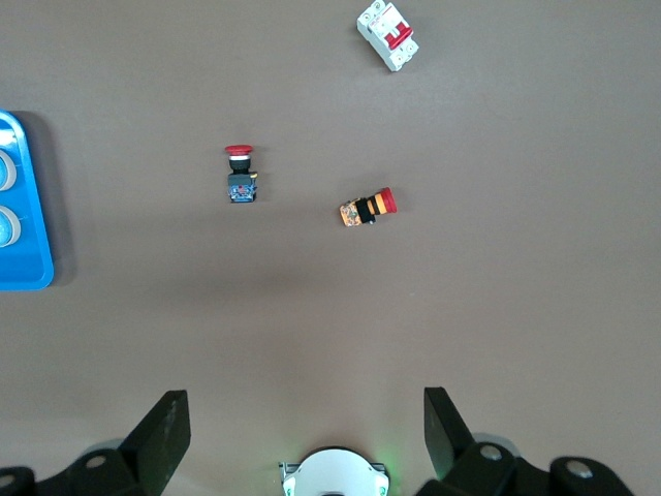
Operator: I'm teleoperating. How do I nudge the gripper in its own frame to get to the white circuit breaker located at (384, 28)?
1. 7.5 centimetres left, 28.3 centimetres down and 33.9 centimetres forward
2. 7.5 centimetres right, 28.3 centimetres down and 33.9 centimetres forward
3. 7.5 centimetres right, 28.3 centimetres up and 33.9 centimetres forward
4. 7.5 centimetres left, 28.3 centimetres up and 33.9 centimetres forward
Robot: 3
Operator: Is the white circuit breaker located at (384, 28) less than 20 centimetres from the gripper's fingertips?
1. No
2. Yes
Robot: 1
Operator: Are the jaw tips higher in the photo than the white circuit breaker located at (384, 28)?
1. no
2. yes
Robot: 1
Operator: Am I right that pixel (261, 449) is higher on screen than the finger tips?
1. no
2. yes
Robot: 1
